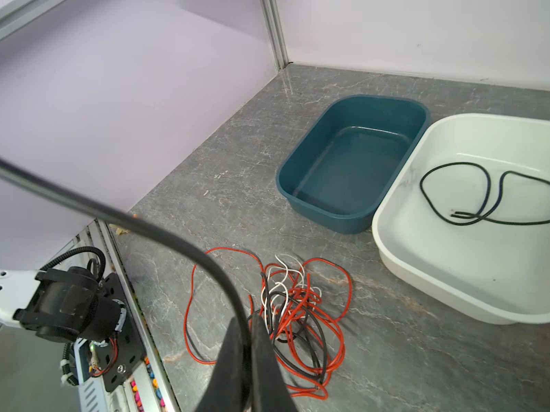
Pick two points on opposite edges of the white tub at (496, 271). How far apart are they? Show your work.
Actual span ≈ 25.1 cm
Opposite edges: (471, 113), (471, 317)
Apparent span = 317 − 113 = 204 px
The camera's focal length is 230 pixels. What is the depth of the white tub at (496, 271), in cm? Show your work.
Depth = focal length × actual span ÷ apparent span = 230 × 25.1 ÷ 204 = 28.3 cm
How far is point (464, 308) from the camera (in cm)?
23.6
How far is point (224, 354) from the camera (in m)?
0.071
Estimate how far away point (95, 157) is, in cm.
57.4
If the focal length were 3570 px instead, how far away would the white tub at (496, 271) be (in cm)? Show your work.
Depth = focal length × actual span ÷ apparent span = 3570 × 25.1 ÷ 204 = 439.2 cm
